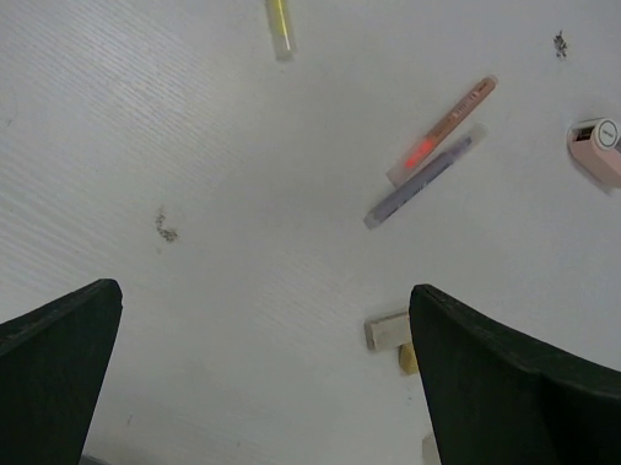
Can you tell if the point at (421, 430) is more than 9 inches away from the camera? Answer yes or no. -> Yes.
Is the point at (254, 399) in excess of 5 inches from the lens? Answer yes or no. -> Yes.
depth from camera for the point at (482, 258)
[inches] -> Maybe 15.1 inches.
